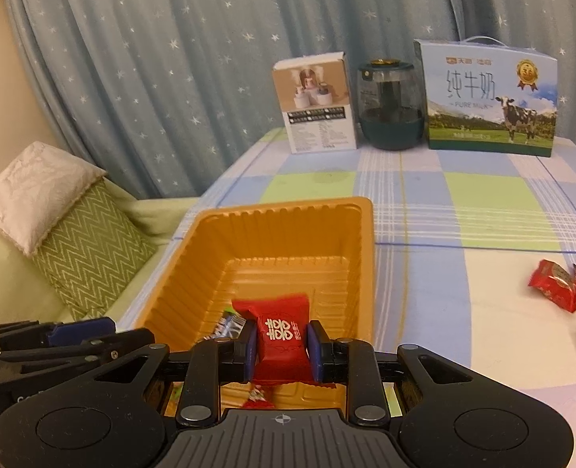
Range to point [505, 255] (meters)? about 0.282 meters
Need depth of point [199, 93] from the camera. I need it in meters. about 0.803 meters
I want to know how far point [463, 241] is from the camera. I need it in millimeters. about 316 millimeters
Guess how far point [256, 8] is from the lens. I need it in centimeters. about 59.6 centimeters
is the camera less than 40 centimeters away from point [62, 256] no
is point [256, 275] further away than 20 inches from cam no
